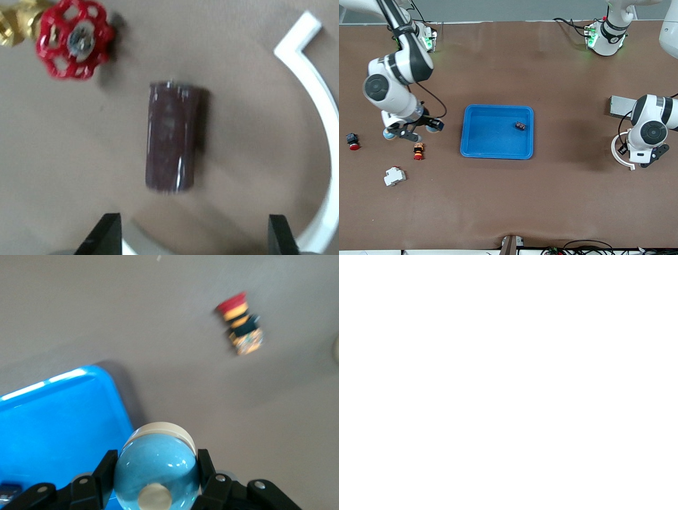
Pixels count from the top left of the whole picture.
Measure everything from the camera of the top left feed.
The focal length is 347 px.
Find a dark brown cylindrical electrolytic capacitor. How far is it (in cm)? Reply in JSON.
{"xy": [171, 138], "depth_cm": 19.7}
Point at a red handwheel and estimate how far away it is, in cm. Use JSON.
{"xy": [73, 37], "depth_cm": 19.0}
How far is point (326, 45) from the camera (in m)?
0.186
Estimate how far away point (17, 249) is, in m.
0.275
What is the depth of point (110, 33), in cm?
21.3
